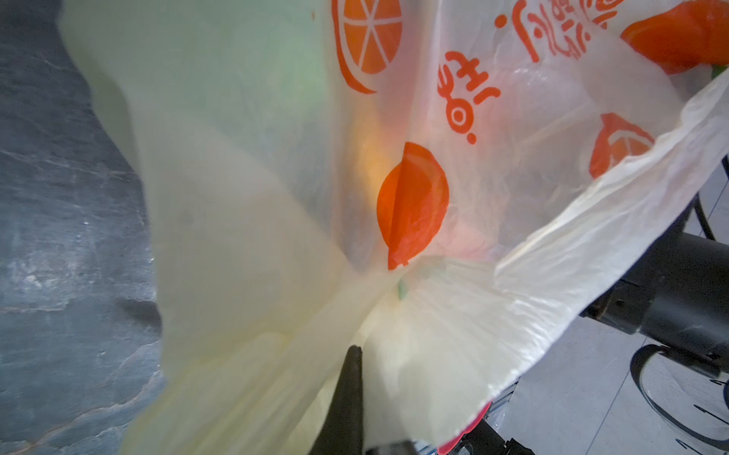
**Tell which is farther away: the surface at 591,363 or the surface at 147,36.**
I think the surface at 591,363.

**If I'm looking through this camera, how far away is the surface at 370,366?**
It's about 8.3cm away.

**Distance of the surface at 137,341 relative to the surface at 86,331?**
It comes to 1.9cm.

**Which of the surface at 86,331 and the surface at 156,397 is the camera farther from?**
the surface at 156,397

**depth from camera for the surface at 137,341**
It's about 12.5cm away.

